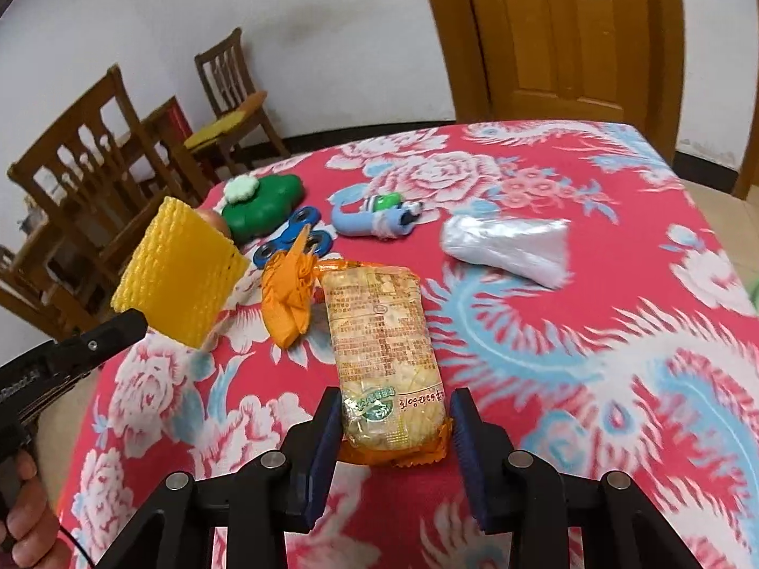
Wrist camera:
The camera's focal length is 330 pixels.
Q: 2 cm of clearance, enough for the snack packet at (381, 341)? Reply YES or NO.
A: NO
Q: what depth is the snack packet at (381, 341) at
Tell me briefly.
A: Its depth is about 12.7 cm.
